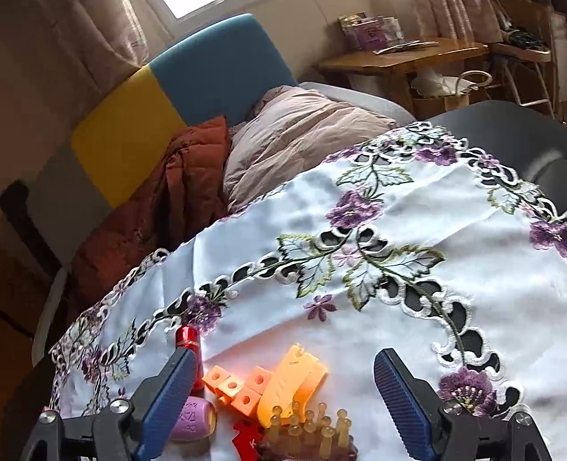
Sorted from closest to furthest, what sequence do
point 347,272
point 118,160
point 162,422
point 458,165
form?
point 162,422 < point 347,272 < point 458,165 < point 118,160

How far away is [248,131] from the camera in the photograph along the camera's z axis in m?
0.639

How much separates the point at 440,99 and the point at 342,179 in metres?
0.683

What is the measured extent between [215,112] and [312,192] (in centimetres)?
59.5

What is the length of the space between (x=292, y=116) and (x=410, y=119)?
0.236 m

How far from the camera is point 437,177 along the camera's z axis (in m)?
0.290

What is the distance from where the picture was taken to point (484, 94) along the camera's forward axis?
2.453 feet

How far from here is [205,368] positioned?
9.33 inches

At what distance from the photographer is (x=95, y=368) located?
31.2cm

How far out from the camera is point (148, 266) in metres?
0.444

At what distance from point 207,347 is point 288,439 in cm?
15.6

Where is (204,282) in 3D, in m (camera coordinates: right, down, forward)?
(-0.099, 0.063, 0.326)

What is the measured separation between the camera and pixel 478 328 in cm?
15.9

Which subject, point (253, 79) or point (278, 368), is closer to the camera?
point (278, 368)

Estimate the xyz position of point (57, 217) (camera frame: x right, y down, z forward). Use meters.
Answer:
(-0.867, -0.095, 0.796)

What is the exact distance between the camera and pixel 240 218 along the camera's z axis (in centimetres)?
39.5

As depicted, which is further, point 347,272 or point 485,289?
point 347,272

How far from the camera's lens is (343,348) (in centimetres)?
20.1

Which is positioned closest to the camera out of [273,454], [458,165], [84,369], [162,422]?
[162,422]

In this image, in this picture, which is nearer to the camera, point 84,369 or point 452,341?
point 452,341

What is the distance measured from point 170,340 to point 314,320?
0.176 metres

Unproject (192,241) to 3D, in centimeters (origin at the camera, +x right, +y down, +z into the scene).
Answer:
(-14.1, 1.5, 41.2)

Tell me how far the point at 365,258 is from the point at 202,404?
20.0 cm
